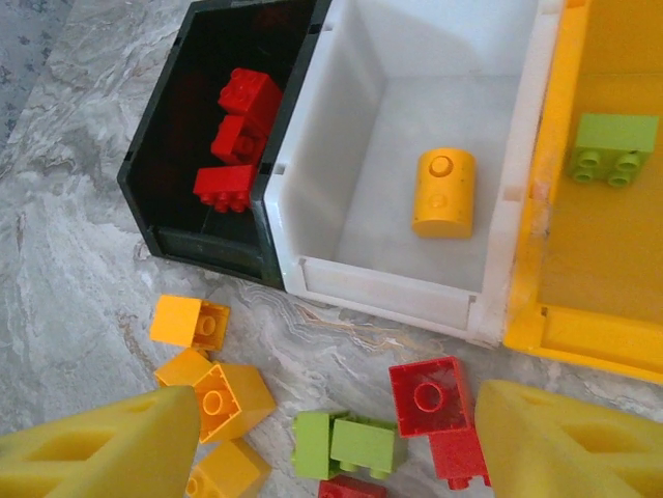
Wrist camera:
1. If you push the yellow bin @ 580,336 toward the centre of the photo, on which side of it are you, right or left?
Right
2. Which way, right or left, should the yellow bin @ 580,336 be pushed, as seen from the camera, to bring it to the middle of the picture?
Left
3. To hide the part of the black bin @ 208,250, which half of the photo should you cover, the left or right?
Left
